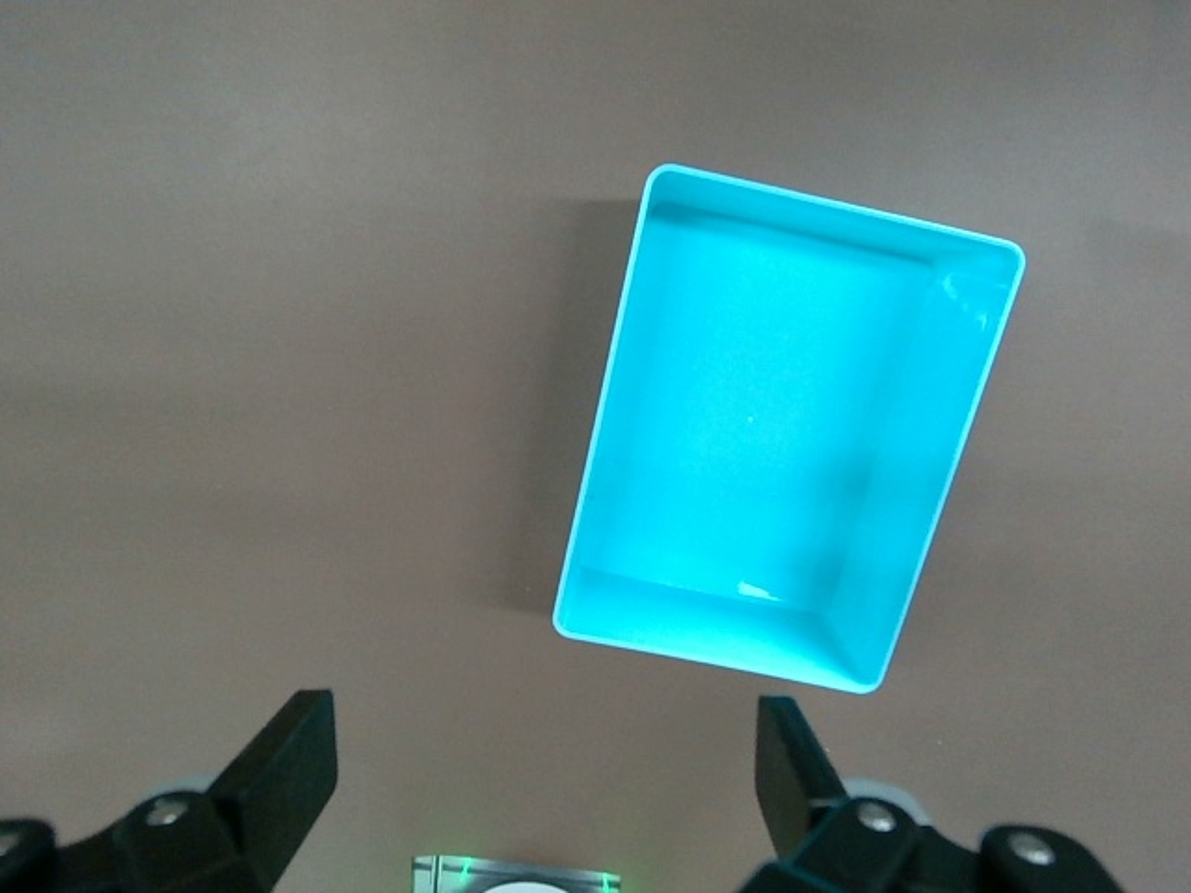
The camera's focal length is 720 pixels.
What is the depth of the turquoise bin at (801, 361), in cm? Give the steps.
Physical size ≈ 25.5 cm
Opposite edges: (601, 397), (954, 472)
Size in the image = √((954 − 601)² + (472 − 397)²) = 361 px
Distance from the camera = focal length × physical size ÷ size in the image = 720 × 25.5 ÷ 361 = 50.9 cm
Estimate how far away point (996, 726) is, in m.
0.63
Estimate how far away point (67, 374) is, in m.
0.56
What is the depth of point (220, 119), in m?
0.51
